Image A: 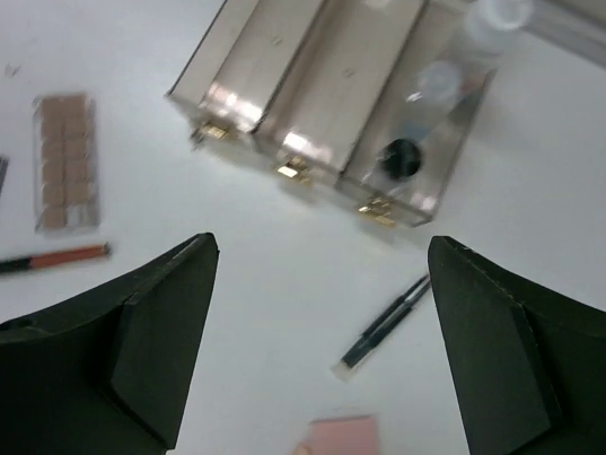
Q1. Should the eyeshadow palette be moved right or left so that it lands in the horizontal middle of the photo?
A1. right

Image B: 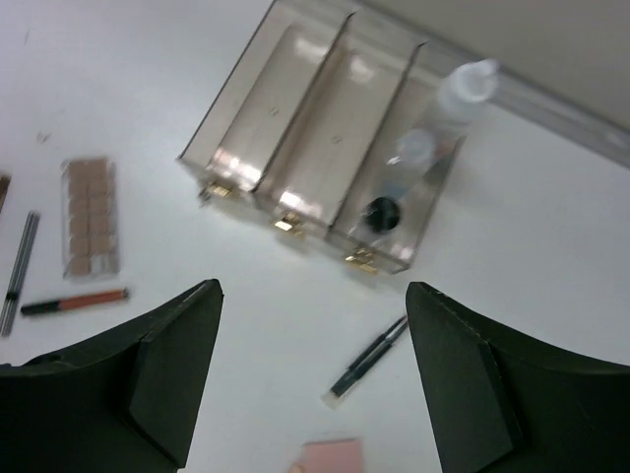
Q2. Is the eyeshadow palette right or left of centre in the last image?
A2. left

